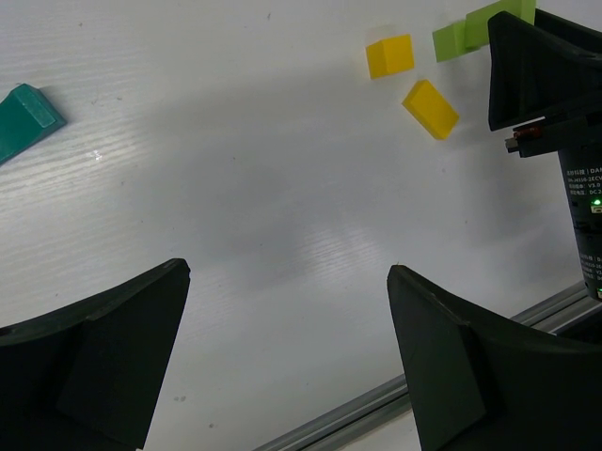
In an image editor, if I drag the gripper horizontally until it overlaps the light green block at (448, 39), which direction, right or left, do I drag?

right

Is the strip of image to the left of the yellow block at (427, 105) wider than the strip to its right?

yes

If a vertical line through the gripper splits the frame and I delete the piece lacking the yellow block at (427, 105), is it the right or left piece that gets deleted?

left

